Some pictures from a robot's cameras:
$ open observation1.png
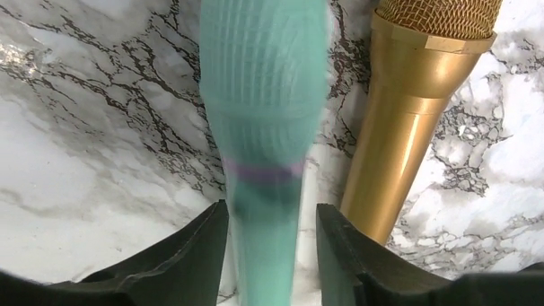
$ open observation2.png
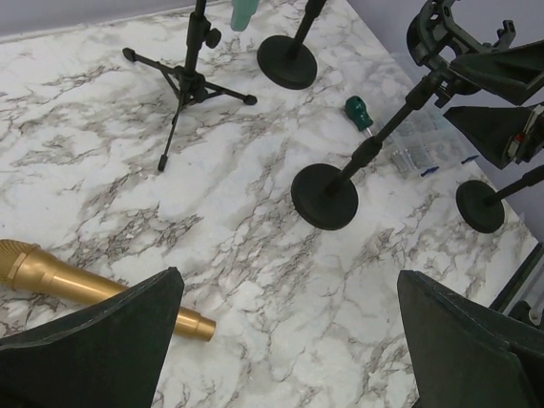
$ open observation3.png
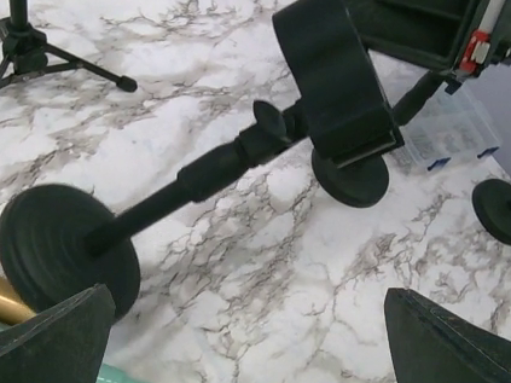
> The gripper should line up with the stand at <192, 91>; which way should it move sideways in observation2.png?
left
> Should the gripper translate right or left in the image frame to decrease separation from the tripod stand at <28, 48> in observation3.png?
left
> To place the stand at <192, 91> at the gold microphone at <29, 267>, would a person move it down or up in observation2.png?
down
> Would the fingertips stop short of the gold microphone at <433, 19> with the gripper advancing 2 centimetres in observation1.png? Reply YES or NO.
YES
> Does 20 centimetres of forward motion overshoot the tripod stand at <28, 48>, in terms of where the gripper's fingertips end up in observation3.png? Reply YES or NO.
NO
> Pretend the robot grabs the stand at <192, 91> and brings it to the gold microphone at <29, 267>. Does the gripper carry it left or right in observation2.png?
left
